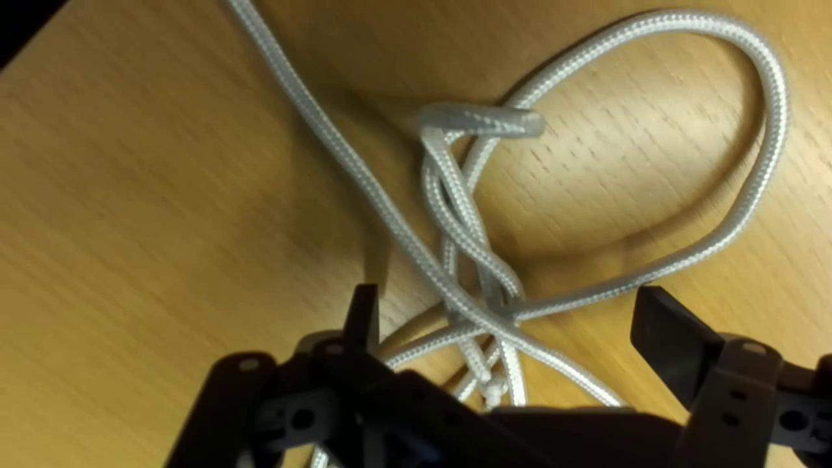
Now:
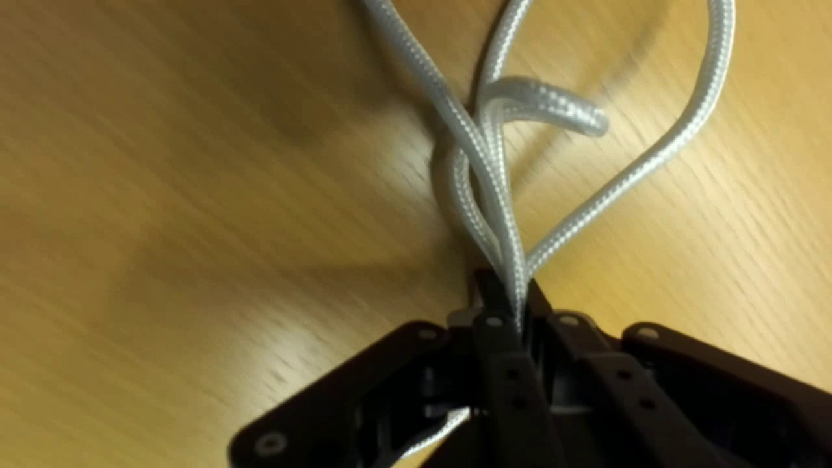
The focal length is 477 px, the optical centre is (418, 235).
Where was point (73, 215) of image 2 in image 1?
[268, 301]
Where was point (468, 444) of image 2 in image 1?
on the gripper
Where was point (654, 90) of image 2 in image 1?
[806, 213]
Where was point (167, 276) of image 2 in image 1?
hidden
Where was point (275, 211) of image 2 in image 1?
[425, 307]
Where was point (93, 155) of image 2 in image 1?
[288, 256]
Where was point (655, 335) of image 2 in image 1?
on the gripper
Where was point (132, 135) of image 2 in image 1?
[319, 243]
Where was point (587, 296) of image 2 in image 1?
hidden
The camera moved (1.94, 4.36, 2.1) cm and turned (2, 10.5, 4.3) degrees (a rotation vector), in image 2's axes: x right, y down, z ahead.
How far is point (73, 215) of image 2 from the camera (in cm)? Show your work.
In image 1: (268, 301)
Lens distortion: small
Corrected for the turn = (268, 301) rotated by (-2, -10.5, -4.3) degrees = (170, 340)
Parallax in y = 340 - 215 = 125 px
Pixels from centre = 340 - 235 = 105 px
Depth = (focal length * move down - pixels from centre * move ahead) / parallax = (477 * 4.36 - 105 * 2.1) / 125 = (2079.72 - 220.5) / 125 = 1859.22 / 125 = 14.9 cm
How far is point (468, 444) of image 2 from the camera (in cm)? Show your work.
In image 1: it moves with the camera, so can't triangulate
Estimated depth ≈ 8.7 cm
